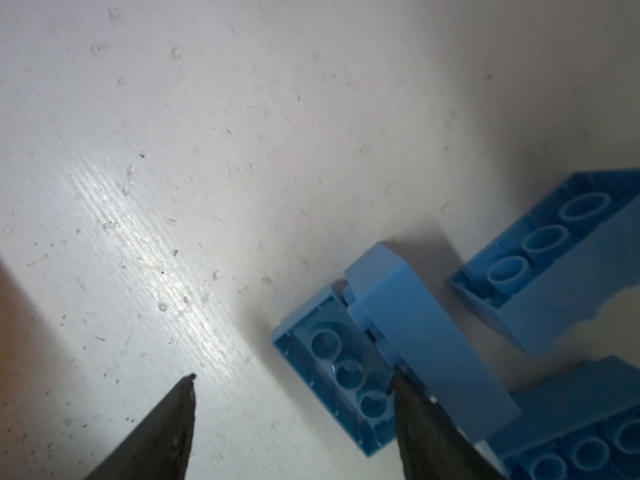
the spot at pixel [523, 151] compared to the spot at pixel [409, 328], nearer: the spot at pixel [409, 328]
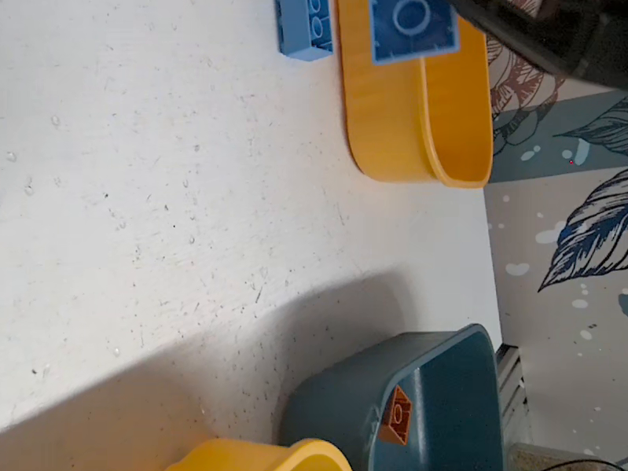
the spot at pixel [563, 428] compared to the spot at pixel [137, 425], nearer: the spot at pixel [137, 425]
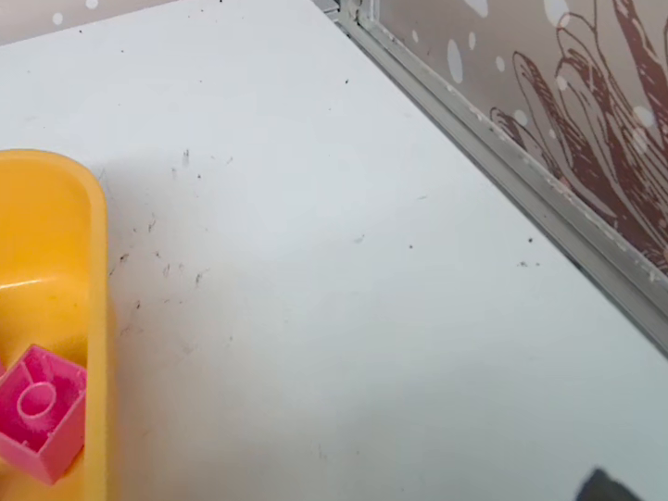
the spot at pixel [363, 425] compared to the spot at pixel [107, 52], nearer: the spot at pixel [363, 425]
